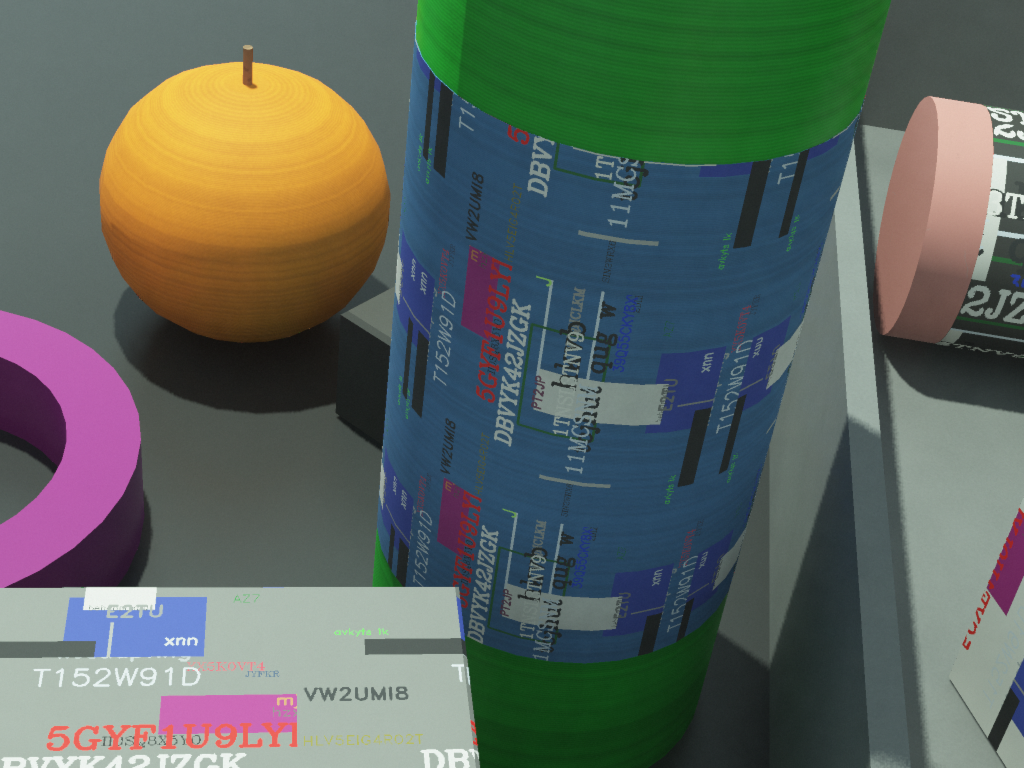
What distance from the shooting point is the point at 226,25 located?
58.8cm

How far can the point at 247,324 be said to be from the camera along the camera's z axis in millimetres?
407

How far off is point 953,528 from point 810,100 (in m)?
0.20

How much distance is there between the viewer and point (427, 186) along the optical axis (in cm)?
25.9

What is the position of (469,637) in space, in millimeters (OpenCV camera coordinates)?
(-8, 49, 303)

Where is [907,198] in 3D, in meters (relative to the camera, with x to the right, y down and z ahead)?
(0.115, -0.054, 0.453)

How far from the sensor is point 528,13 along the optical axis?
0.741 feet

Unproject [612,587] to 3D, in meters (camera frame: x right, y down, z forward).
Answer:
(0.019, 0.038, 0.289)

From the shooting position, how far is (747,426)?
0.28 metres

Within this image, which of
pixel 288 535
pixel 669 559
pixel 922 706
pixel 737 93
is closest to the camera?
pixel 737 93

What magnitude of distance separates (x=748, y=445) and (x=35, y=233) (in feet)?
0.87

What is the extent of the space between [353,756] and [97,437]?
144 mm

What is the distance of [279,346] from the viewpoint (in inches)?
17.13

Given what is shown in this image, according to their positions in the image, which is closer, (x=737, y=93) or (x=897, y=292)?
(x=737, y=93)

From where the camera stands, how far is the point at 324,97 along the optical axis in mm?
411

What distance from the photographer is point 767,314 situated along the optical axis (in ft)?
0.86

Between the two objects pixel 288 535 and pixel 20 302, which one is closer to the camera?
pixel 288 535

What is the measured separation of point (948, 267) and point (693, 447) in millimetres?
179

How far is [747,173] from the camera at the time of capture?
238 mm

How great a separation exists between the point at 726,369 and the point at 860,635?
2.01 inches

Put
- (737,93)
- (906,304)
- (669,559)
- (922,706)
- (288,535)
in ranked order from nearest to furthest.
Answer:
(737,93), (669,559), (922,706), (288,535), (906,304)

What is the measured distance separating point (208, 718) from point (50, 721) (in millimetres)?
24
